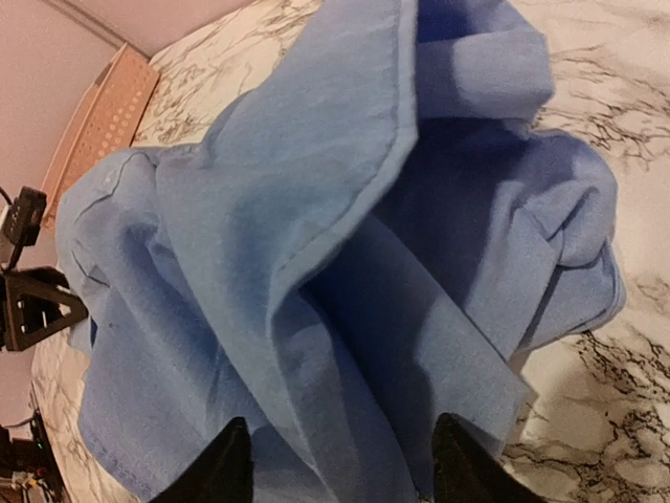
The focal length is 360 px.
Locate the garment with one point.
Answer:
[314,231]

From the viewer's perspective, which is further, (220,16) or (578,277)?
(220,16)

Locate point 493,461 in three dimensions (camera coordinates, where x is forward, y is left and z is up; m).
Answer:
(0.064, -0.035, -0.047)

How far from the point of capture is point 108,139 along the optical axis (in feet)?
1.352

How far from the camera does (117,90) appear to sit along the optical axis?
1.379ft

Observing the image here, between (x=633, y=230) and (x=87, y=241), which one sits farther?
(x=87, y=241)

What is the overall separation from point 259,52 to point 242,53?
0.036m

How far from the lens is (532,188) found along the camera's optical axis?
11.3 centimetres

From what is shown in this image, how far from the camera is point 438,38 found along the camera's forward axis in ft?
0.298

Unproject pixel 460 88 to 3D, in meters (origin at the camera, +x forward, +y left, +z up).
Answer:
(0.086, -0.033, 0.044)

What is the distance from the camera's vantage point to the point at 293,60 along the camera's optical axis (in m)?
0.094

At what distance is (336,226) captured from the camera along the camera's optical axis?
0.071 m

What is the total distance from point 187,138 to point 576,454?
38.9 centimetres

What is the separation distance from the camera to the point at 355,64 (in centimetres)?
7.8

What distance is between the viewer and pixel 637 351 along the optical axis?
0.317 feet

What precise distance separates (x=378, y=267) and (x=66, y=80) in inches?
29.82

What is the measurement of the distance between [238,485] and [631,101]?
0.708 feet

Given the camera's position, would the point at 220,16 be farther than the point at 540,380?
Yes
